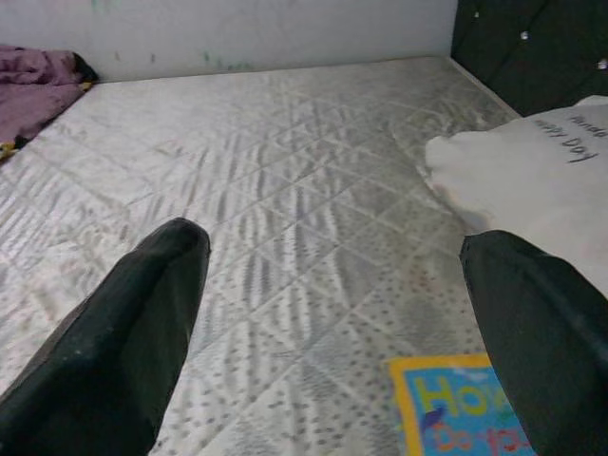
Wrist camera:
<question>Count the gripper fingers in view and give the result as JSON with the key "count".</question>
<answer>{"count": 2}</answer>
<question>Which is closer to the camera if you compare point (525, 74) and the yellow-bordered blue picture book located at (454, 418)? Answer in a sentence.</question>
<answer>For point (525, 74) versus the yellow-bordered blue picture book located at (454, 418), closer to the camera is the yellow-bordered blue picture book located at (454, 418).</answer>
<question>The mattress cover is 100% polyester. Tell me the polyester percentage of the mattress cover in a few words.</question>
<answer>100% polyester</answer>
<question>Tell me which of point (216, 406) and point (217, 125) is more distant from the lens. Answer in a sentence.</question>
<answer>Of point (216, 406) and point (217, 125), the camera is farther from point (217, 125).</answer>
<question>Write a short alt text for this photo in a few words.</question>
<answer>Robot gripper above a patterned mattress</answer>
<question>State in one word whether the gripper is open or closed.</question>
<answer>Open</answer>
